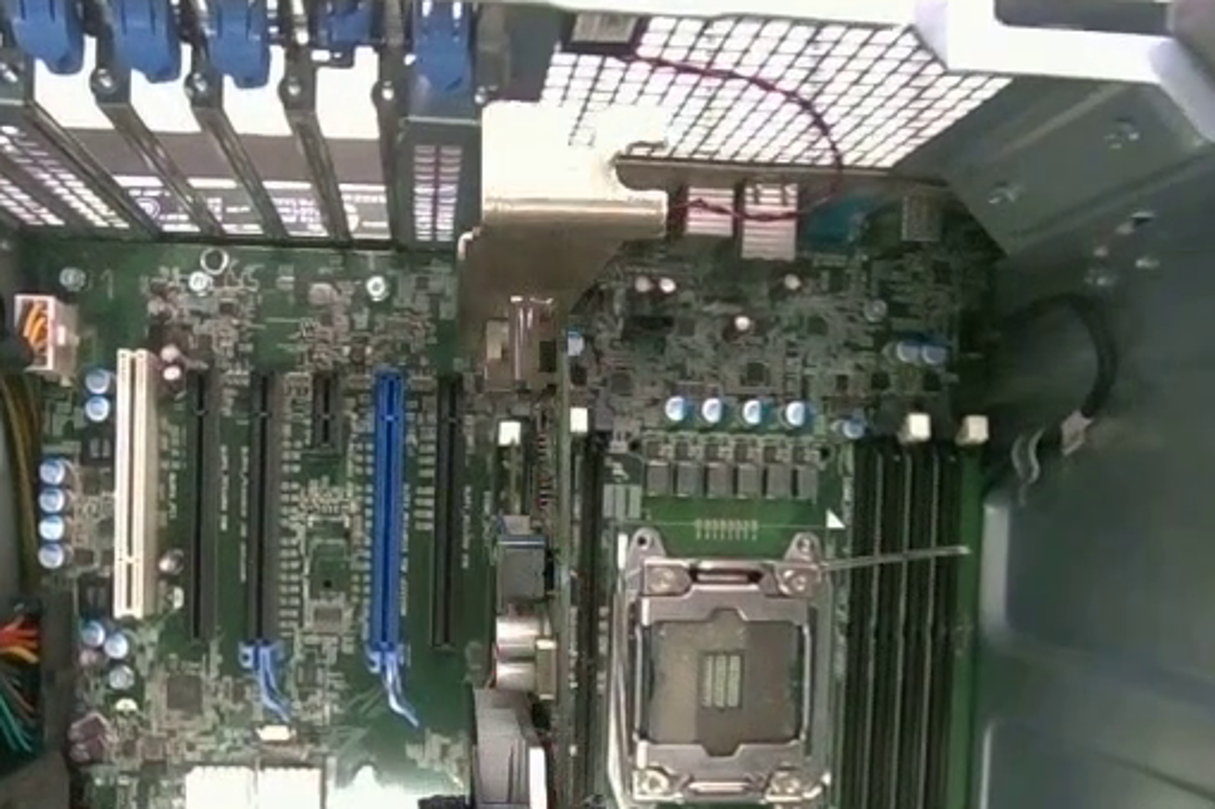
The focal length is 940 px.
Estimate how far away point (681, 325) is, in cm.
31.9
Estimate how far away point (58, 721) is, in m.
0.30
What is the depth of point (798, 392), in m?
0.32
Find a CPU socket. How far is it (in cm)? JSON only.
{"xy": [719, 640], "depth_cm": 32.1}
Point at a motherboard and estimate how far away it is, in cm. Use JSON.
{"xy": [290, 538], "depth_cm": 31.5}
